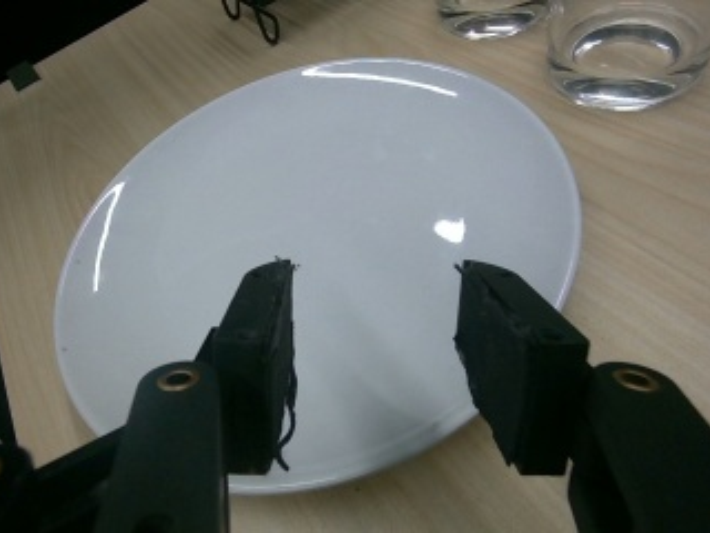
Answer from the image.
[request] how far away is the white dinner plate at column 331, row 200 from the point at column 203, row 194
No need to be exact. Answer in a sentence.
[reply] From the point at column 203, row 194 to the white dinner plate at column 331, row 200 it is 65 mm.
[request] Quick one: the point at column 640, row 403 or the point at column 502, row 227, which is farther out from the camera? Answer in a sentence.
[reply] Comparing how far the point at column 502, row 227 and the point at column 640, row 403 are from the camera, the farther is the point at column 502, row 227.
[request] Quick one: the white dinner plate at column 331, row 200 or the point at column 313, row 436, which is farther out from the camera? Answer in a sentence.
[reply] In terms of distance to the camera, between the point at column 313, row 436 and the white dinner plate at column 331, row 200 the larger belongs to the white dinner plate at column 331, row 200.
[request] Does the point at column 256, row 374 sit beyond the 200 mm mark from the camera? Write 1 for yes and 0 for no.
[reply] 0
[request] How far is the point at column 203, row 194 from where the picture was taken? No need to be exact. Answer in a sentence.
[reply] The distance between the lens and the point at column 203, row 194 is 229 mm.
